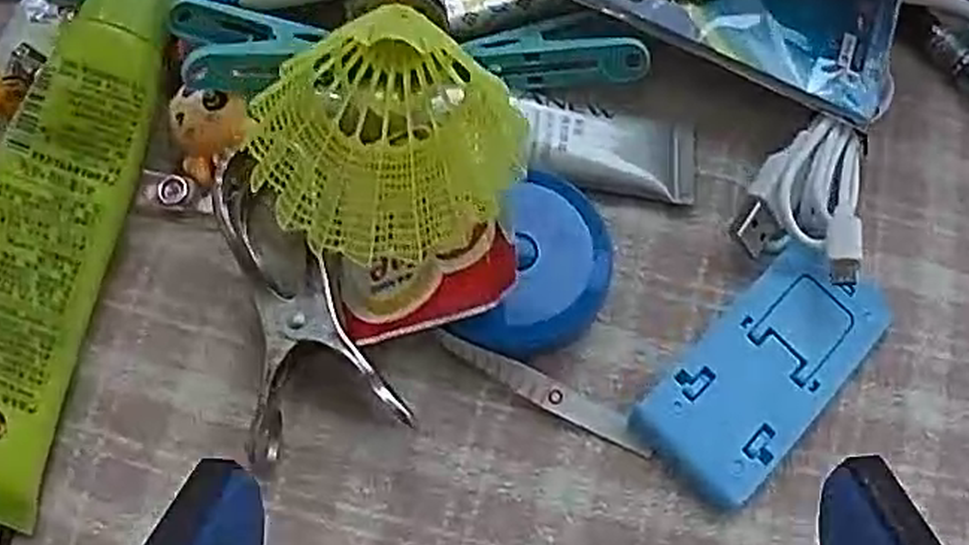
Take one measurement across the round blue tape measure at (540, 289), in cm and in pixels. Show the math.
Real size ≈ 4.4 cm
Edge pixels: (510, 357), (584, 194)
Size in the image = √((584 - 510)² + (357 - 194)²) = 179 px
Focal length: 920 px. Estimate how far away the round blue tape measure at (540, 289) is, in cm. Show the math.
Distance = focal length × real size / size in the image = 920 × 4.4 / 179 = 22.6 cm
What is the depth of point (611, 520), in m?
0.205
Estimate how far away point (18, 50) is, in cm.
22.6
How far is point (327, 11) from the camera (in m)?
0.240
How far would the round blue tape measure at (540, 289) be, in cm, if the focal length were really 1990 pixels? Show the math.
Distance = focal length × real size / size in the image = 1990 × 4.4 / 179 = 48.9 cm
